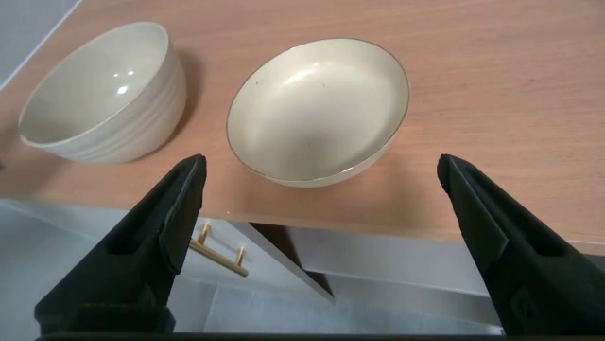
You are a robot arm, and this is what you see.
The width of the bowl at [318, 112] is 15 centimetres.
